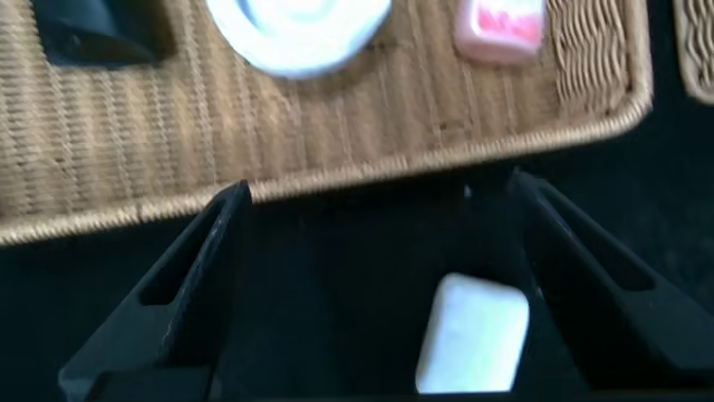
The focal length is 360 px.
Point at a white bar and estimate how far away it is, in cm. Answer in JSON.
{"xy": [472, 334], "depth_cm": 22.9}
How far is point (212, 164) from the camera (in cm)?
22.9
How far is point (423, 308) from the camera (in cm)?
25.0
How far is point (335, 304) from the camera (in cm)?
24.5
